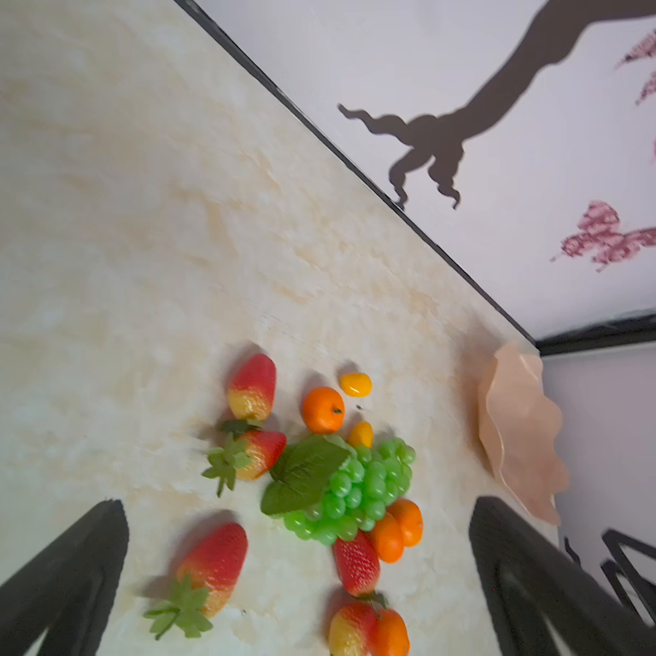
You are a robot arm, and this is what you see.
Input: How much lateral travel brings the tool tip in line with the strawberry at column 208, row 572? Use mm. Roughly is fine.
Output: left by 55 mm
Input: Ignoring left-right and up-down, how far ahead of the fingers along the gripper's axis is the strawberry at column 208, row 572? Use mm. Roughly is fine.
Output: ~80 mm
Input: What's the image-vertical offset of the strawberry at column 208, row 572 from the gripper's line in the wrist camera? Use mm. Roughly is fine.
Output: down by 160 mm
